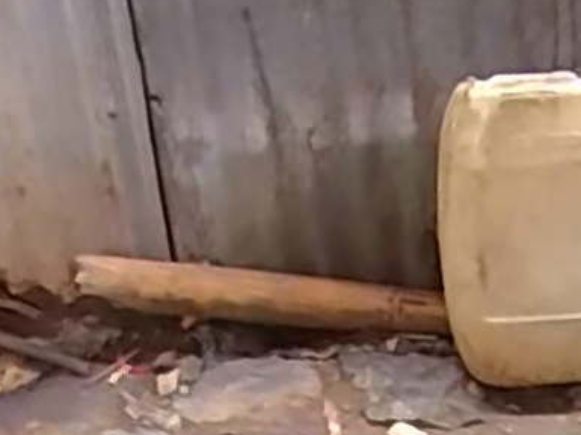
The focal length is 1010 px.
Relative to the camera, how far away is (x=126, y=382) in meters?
1.426

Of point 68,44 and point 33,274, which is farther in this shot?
point 33,274

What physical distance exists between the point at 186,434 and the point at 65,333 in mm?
317

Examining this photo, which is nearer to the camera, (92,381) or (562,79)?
(562,79)

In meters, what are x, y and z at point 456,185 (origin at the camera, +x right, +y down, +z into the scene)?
(0.204, -0.040, 1.227)

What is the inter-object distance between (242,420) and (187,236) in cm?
32.9

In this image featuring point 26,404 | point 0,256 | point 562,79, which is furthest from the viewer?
point 0,256

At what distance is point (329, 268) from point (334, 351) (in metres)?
0.144

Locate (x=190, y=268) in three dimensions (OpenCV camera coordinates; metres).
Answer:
(-0.144, 0.074, 1.477)

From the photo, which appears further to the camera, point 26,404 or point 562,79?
point 26,404

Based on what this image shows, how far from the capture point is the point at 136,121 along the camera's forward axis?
1472mm

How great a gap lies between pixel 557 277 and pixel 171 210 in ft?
1.926

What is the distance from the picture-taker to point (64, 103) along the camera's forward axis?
58.05 inches

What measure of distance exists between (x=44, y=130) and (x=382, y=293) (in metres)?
0.552

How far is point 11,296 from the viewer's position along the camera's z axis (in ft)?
5.298

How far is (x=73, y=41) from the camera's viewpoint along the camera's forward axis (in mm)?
1431

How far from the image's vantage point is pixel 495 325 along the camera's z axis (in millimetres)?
1254

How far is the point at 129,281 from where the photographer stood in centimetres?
144.4

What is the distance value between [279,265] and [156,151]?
0.818ft

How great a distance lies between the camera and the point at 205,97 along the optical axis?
146.2cm

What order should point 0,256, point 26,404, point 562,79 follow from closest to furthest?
1. point 562,79
2. point 26,404
3. point 0,256

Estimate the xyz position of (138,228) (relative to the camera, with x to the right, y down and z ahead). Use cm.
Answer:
(-22.8, 1.8, 153.3)

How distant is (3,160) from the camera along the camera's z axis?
1.544m
